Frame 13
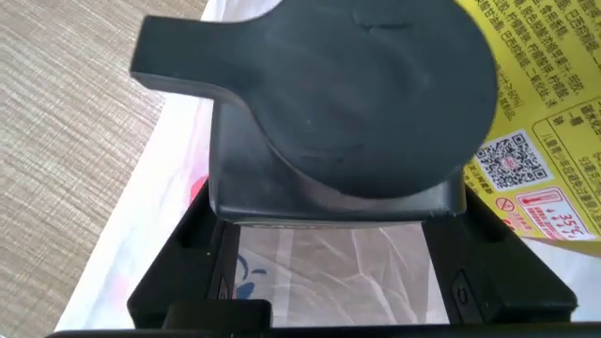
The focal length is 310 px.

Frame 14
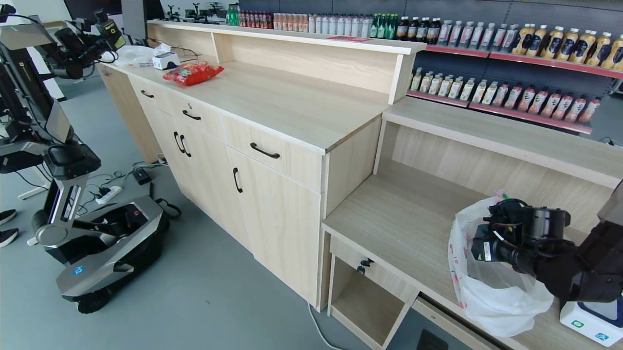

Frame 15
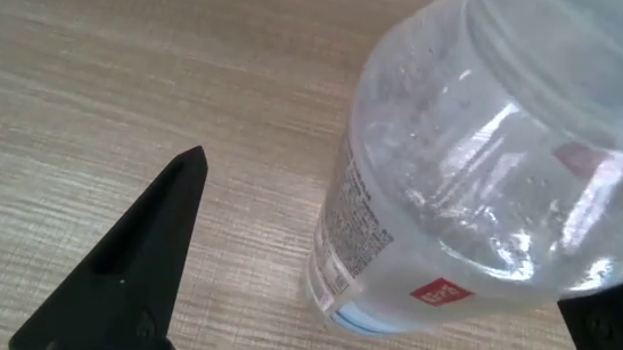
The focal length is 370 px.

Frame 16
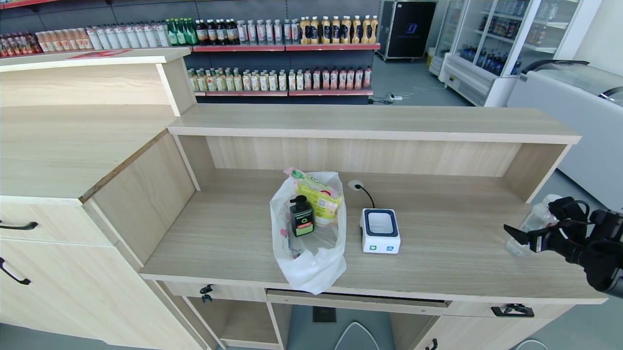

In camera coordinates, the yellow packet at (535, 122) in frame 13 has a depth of 0.114m.
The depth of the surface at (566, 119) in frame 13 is 0.107m.
